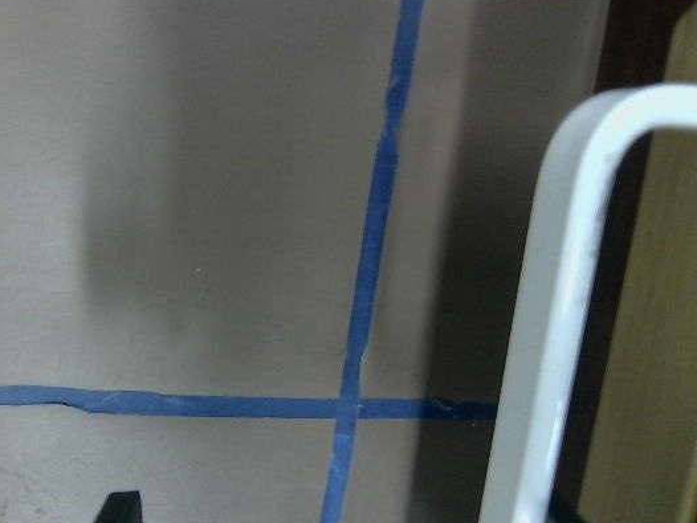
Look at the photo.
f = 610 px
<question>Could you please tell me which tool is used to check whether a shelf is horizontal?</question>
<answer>A spirit level</answer>
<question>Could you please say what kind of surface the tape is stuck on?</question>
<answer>A plain greyish surface</answer>
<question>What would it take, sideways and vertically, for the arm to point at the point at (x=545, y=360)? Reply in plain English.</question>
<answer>The offset is 5.4 centimeters to the right and 3.9 centimeters up.</answer>
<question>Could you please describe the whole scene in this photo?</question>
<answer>A glossy white curved bar, which looks like a handle, runs up the right side of the view in front of a dark gap and a yellowish-tan panel. Behind it is a plain greyish surface marked with two strips of blue tape that cross each other. A small dark object, possibly part of the gripper, pokes in at the bottom left edge.</answer>
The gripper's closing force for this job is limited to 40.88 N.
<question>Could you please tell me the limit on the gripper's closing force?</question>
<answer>40.88 N</answer>
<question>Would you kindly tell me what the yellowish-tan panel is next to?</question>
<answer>The yellowish-tan panel is next to a dark strip at the right side of the photo.</answer>
